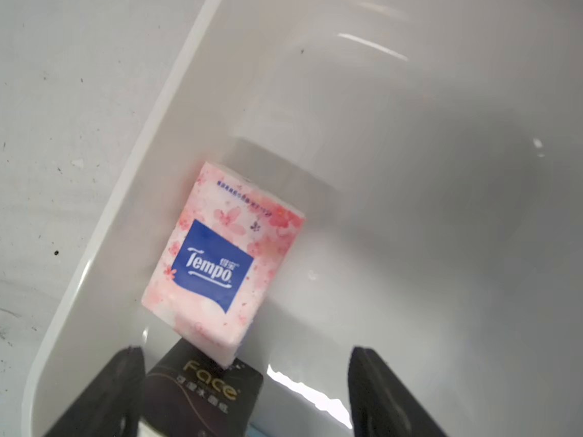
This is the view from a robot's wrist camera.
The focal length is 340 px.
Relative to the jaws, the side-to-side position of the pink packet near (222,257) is 0.5 inches to the left.
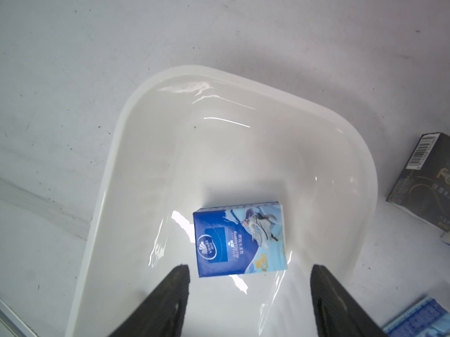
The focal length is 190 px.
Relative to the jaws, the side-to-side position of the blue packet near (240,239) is 0.3 inches to the left.
